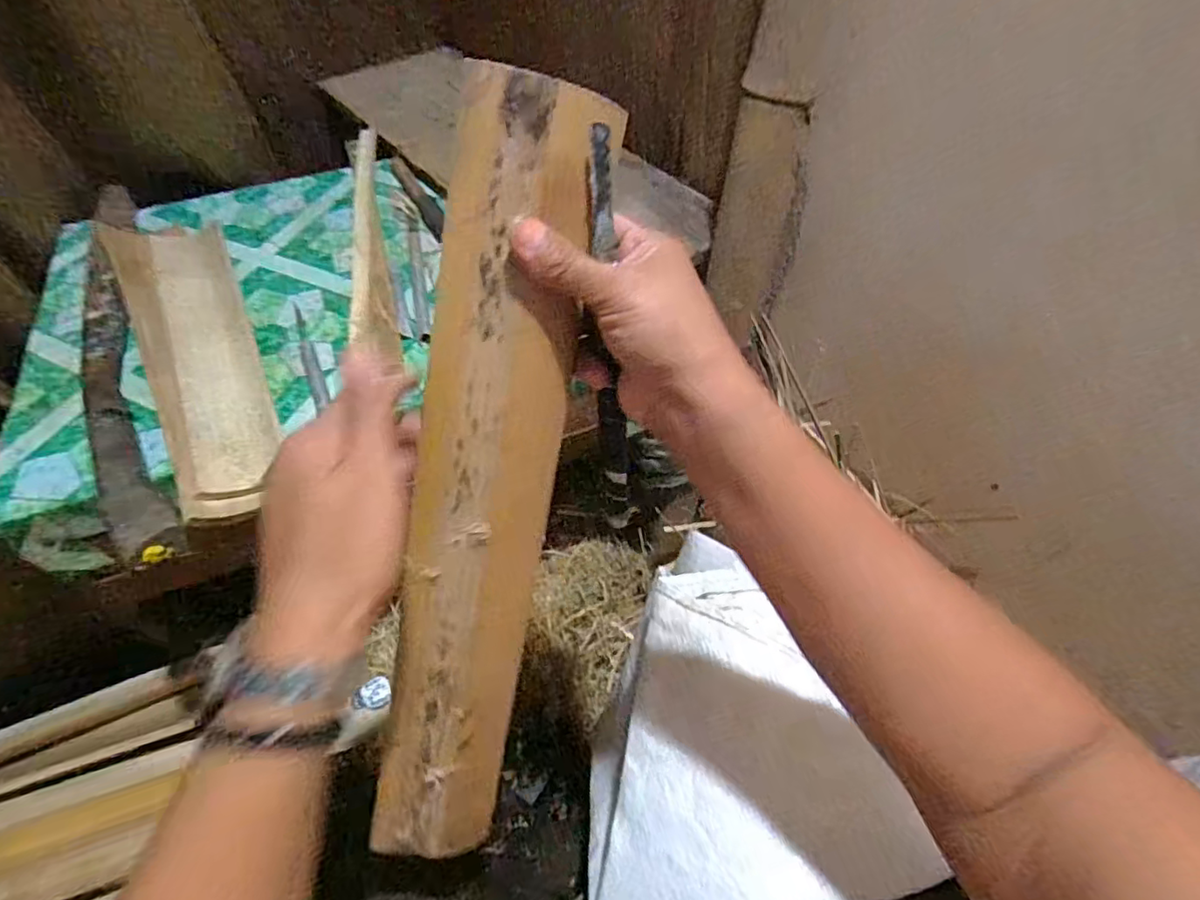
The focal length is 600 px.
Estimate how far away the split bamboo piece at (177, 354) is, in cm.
50.3
